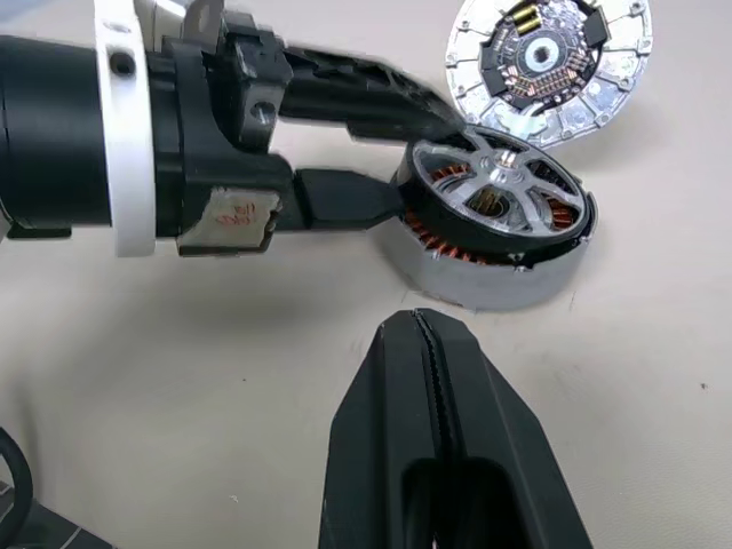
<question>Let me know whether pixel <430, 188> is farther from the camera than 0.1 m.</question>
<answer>Yes.</answer>
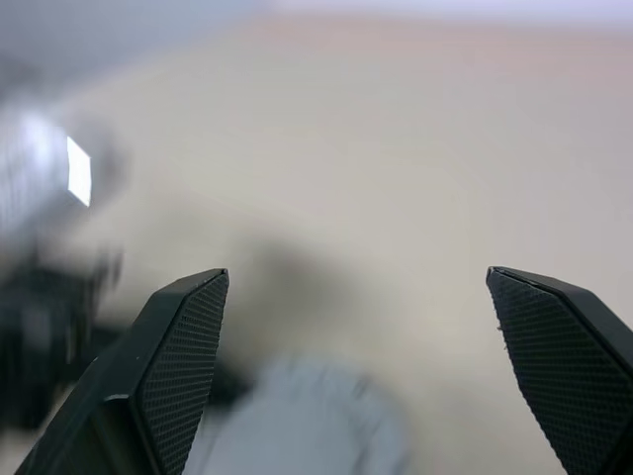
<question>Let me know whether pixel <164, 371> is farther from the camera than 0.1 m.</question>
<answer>No.</answer>
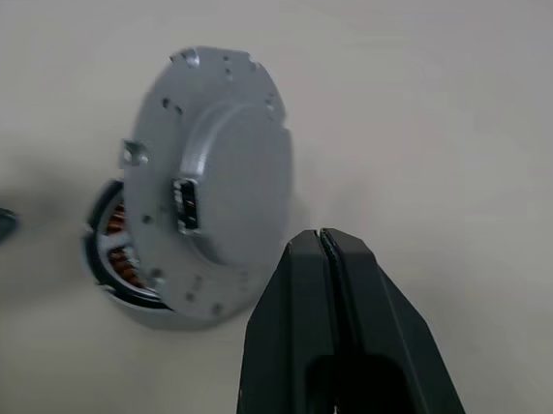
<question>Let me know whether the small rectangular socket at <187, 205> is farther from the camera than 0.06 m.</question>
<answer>Yes.</answer>
